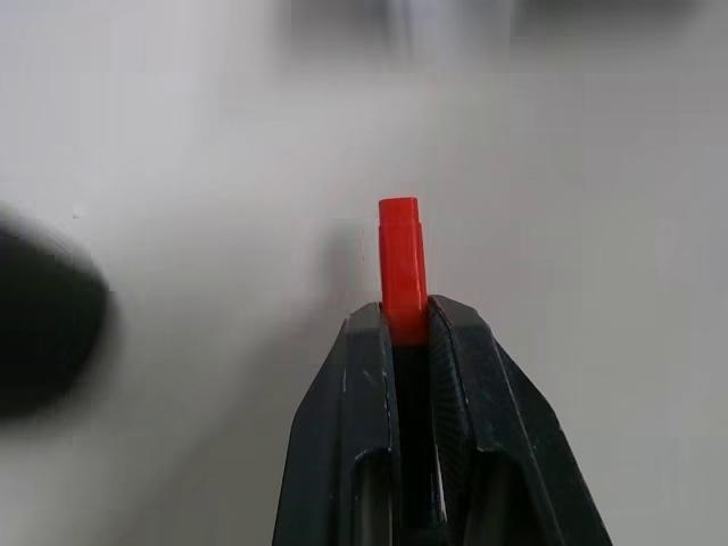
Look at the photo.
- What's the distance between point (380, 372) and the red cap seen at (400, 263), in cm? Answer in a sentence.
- A straight line from point (380, 372) to the red cap seen at (400, 263) would be 2.9 cm long.
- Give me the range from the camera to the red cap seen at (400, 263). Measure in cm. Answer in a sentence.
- In camera coordinates, the red cap seen at (400, 263) has a depth of 9.2 cm.
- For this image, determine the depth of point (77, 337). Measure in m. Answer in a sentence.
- From where the picture was taken, point (77, 337) is about 0.135 m away.
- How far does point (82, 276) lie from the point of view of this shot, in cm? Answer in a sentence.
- From where the picture was taken, point (82, 276) is about 14.4 cm away.
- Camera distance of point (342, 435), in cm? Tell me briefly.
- From the lens, point (342, 435) is about 6.1 cm away.
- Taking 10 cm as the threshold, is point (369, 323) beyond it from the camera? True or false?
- false
